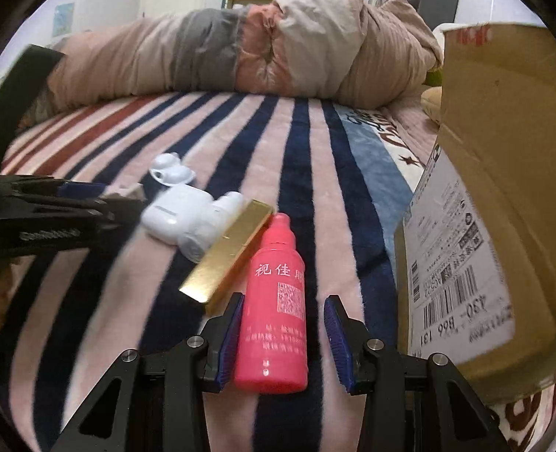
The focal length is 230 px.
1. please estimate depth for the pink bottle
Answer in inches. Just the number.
3.8
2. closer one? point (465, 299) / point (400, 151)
point (465, 299)
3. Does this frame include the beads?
No
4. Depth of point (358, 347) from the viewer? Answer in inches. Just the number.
2.8
